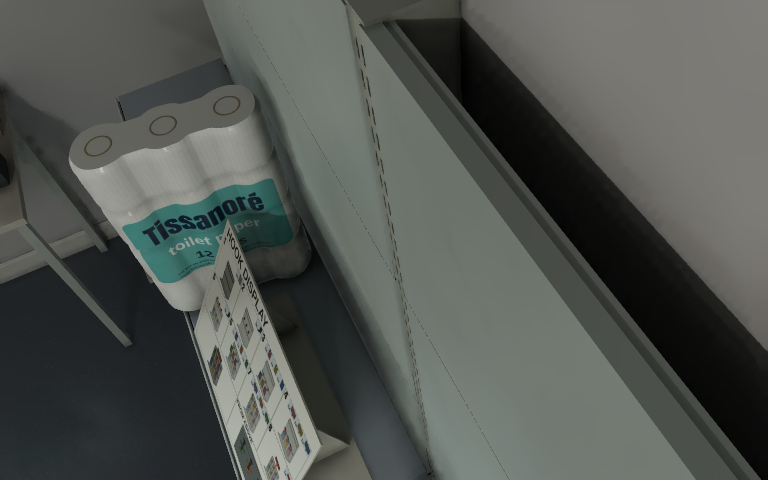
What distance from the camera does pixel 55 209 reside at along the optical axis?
2.665 m

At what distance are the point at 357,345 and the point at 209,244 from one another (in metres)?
0.322

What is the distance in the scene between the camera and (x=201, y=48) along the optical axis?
2.425 meters

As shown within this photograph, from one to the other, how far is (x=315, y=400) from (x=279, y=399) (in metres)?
0.223

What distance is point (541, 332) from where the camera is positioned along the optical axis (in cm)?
31.4

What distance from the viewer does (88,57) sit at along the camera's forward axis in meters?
2.271

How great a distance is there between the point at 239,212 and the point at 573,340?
954 mm

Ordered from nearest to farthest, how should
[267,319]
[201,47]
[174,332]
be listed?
[267,319] < [201,47] < [174,332]

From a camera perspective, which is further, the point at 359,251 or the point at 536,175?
the point at 359,251

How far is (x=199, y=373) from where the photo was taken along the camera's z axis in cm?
246.5

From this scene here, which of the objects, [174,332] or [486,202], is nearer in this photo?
[486,202]

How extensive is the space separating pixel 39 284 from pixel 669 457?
2955 mm

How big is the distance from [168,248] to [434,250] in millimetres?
829

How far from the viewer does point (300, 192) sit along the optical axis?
1.277 m

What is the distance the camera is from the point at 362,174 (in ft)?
1.927

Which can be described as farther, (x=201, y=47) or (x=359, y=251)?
(x=201, y=47)

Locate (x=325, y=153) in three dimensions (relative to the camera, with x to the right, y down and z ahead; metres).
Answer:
(-0.064, -0.094, 0.742)

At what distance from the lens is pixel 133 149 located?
3.312 feet

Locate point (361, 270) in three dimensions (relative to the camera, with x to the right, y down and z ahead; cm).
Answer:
(-2.9, 4.0, 88.5)

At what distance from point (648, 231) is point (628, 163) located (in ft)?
0.112

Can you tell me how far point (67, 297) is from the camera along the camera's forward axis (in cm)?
272.7

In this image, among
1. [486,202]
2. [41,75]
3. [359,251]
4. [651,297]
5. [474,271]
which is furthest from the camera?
[41,75]

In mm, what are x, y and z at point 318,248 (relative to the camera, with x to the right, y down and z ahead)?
(-138, 18, 1439)
